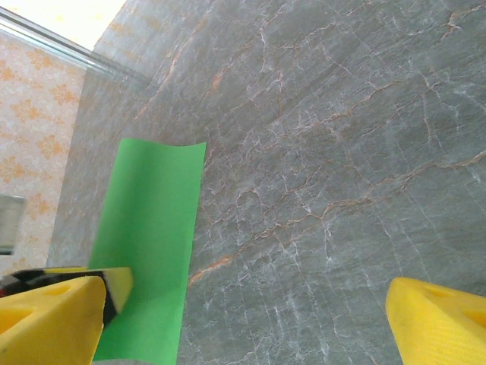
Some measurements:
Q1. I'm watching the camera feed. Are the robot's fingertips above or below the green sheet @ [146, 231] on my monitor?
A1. Below

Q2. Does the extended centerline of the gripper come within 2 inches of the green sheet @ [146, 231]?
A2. No

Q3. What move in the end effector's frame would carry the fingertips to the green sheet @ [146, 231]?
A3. 3.7 inches to the left, 3.6 inches down, 6.2 inches forward

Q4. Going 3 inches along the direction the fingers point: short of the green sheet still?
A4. Yes

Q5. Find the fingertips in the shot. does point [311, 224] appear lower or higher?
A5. Higher

